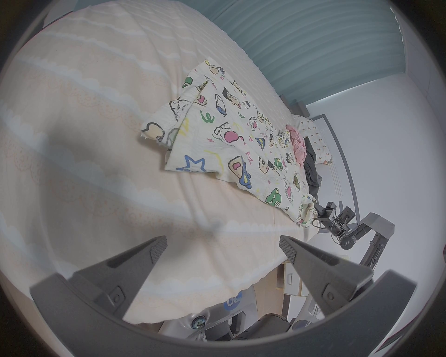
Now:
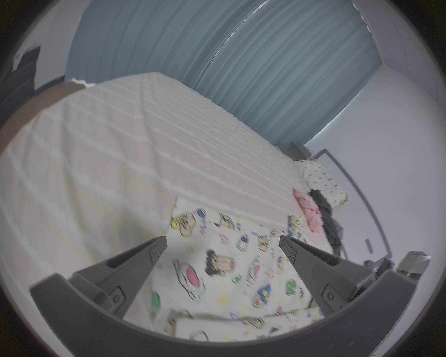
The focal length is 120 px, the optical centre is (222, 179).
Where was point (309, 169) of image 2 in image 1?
[305, 125]
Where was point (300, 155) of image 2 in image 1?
[299, 112]
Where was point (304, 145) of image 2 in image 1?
[306, 106]
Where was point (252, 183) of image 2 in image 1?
[255, 91]
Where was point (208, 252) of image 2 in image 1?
[225, 88]
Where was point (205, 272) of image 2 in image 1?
[223, 94]
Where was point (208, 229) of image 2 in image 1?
[226, 80]
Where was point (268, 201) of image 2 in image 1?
[265, 108]
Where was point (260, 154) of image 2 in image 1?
[263, 86]
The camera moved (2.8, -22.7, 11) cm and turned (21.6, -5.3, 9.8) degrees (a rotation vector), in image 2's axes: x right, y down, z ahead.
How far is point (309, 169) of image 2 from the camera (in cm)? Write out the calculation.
Match in image 1: (305, 125)
Lens distortion: too large to triangulate
Depth: about 115.4 cm
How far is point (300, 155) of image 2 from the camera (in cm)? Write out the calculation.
Match in image 1: (299, 112)
Lens distortion: too large to triangulate
Depth: about 146.4 cm
